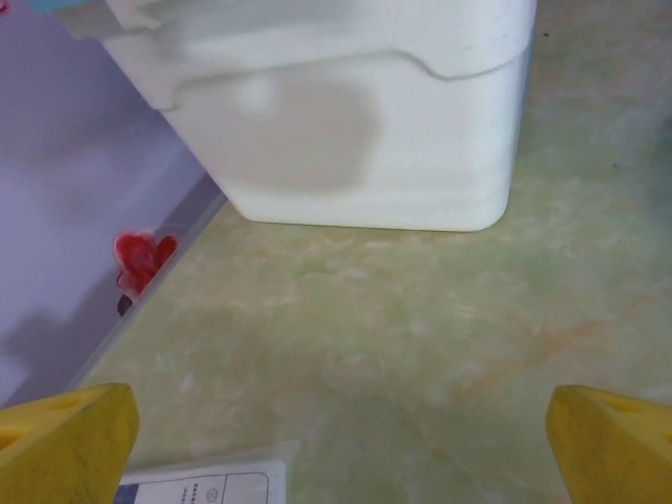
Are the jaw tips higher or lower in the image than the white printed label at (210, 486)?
The jaw tips are higher in the image.

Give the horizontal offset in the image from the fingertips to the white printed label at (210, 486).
5.5 cm to the left, more or less.

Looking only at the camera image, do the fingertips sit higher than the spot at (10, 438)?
Yes.

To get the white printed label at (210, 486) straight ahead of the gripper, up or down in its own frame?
The gripper should go down.

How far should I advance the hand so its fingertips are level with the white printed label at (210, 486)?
3.4 cm from the fingertips.

